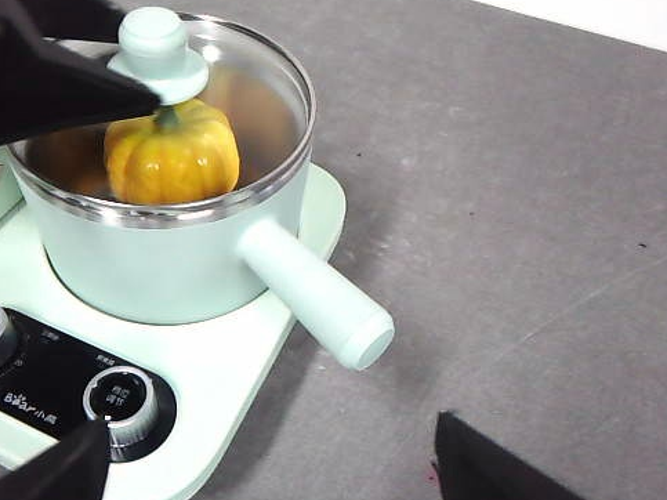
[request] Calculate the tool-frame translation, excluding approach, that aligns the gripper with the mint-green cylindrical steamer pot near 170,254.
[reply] The sideways and vertical offset from the gripper's axis to the mint-green cylindrical steamer pot near 170,254 is 4.8cm left and 2.0cm down.
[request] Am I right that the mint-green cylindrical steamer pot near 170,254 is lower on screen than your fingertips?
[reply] No.
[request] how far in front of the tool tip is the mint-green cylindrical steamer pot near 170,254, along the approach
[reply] The forward distance from the fingertips along the gripper's pointing direction to the mint-green cylindrical steamer pot near 170,254 is 17.5cm.
